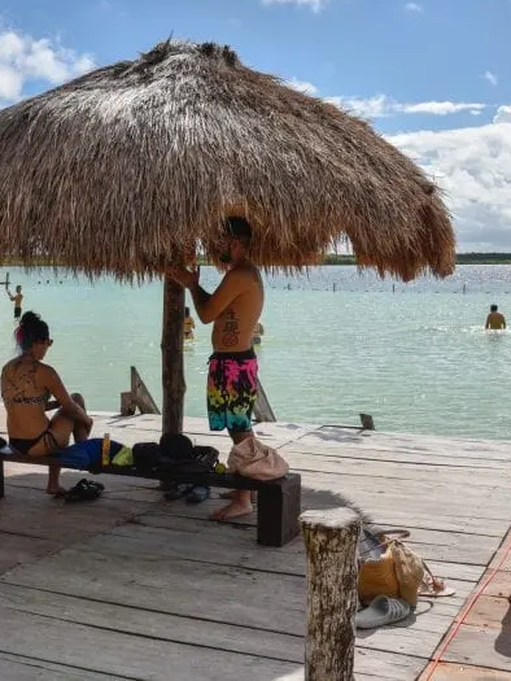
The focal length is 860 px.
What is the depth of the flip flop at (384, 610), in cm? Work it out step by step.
Opposite edges: (354, 618), (414, 606)
Actual span ~ 27.8 cm
Apparent span = sqrt((414 - 354)**2 + (618 - 606)**2) = 61 px
Depth = focal length * actual span / apparent span = 860 * 27.8 / 61 = 391.9 cm
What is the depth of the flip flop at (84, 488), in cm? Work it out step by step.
Opposite edges: (57, 495), (105, 489)
Actual span ~ 32.8 cm
Apparent span = sqrt((105 - 57)**2 + (495 - 489)**2) = 48 px
Depth = focal length * actual span / apparent span = 860 * 32.8 / 48 = 587.7 cm
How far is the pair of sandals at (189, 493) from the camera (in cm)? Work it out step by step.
Opposite edges: (162, 492), (211, 492)
Actual span ~ 33.0 cm
Apparent span = 211 - 162 = 49 px
Depth = focal length * actual span / apparent span = 860 * 33.0 / 49 = 579.2 cm
